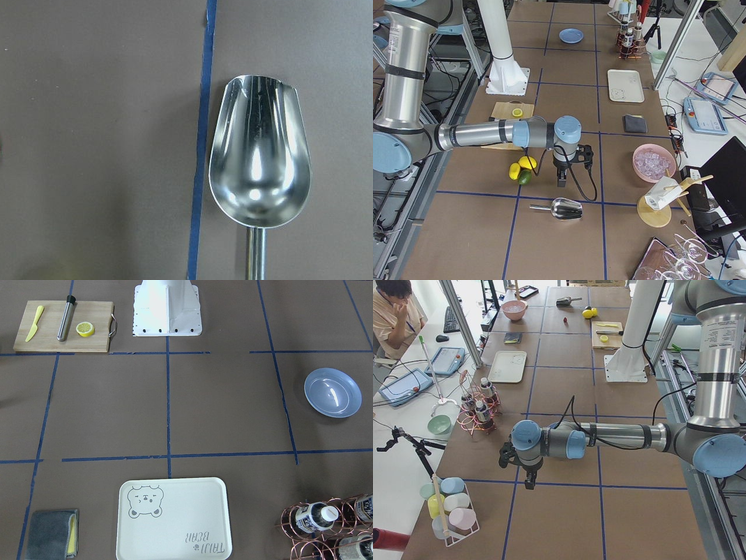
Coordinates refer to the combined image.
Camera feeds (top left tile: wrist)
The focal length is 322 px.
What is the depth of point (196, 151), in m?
0.344
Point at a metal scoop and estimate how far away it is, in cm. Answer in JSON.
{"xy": [260, 155], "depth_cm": 31.8}
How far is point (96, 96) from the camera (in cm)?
34.3
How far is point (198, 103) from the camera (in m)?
0.340
